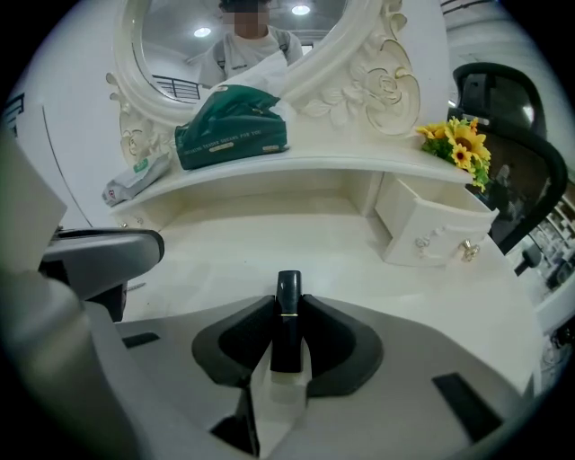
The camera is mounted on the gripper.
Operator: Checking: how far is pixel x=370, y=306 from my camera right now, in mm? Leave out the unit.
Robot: 98
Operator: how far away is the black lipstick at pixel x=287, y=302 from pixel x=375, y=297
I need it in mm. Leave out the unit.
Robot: 79
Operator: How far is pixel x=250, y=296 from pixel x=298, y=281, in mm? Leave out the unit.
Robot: 49
